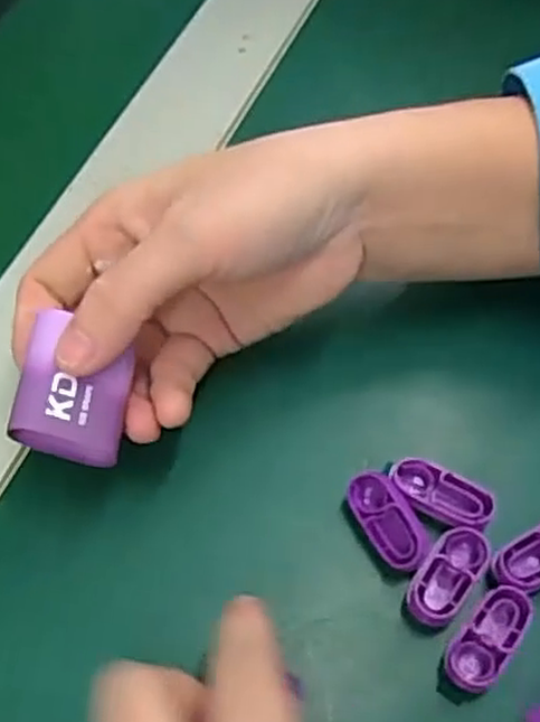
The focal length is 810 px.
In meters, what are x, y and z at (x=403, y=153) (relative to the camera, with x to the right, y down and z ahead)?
(0.039, -0.063, 0.262)

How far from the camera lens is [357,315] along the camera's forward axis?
311 mm

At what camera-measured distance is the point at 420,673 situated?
0.250 metres

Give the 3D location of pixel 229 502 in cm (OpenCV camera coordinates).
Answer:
(-1.5, 4.9, 27.3)

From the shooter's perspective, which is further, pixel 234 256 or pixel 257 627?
pixel 234 256

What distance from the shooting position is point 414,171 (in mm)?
261

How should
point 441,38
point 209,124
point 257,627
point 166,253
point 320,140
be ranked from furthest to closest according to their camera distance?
point 441,38, point 209,124, point 320,140, point 166,253, point 257,627

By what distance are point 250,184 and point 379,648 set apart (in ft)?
0.483

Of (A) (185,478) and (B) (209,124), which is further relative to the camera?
(B) (209,124)

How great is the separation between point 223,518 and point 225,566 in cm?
1.6

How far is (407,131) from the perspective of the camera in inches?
10.56

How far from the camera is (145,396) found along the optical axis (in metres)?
0.266

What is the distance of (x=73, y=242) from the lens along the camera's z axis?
0.869 ft

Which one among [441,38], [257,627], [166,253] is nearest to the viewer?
[257,627]

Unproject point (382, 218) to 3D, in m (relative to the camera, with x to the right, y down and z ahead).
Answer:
(0.034, -0.044, 0.265)

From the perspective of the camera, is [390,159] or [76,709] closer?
[76,709]

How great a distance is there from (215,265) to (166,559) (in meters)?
0.098

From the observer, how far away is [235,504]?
0.895ft

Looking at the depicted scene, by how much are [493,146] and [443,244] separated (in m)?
0.033

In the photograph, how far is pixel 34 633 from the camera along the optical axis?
0.803 ft

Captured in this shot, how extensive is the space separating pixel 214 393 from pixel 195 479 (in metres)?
0.032

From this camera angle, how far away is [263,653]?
0.197 metres

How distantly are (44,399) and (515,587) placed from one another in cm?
15.5
